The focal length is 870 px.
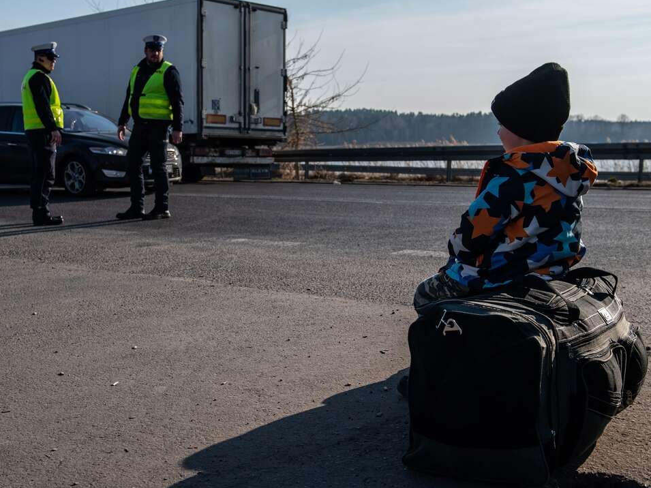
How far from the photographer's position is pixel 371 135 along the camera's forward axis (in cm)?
6480

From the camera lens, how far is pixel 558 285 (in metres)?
3.03

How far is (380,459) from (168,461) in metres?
0.70

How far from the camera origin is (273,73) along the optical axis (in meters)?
20.4

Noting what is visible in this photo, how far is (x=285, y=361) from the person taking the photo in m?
4.04

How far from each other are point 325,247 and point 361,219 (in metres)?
2.41

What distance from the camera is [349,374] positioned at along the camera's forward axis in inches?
151

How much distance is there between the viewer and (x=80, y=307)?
17.3ft

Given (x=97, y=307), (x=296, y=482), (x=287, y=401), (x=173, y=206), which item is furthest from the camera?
(x=173, y=206)

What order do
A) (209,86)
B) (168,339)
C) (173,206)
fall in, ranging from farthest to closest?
1. (209,86)
2. (173,206)
3. (168,339)

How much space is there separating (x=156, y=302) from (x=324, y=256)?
219 cm

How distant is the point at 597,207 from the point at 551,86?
904 centimetres

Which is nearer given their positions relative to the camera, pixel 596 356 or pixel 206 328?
pixel 596 356

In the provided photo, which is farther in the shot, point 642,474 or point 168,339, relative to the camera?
point 168,339

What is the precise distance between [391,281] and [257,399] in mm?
2737

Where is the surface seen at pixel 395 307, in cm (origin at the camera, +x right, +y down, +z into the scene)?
(42, 38, 523)

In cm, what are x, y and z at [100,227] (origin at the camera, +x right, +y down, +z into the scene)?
(-245, -17, 939)

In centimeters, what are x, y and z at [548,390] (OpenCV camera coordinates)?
(66, 43, 263)

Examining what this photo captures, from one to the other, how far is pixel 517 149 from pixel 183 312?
8.56 ft

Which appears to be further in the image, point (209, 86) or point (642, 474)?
point (209, 86)

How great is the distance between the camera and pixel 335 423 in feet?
10.6

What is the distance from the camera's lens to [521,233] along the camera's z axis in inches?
121

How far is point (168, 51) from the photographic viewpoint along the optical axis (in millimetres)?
19069
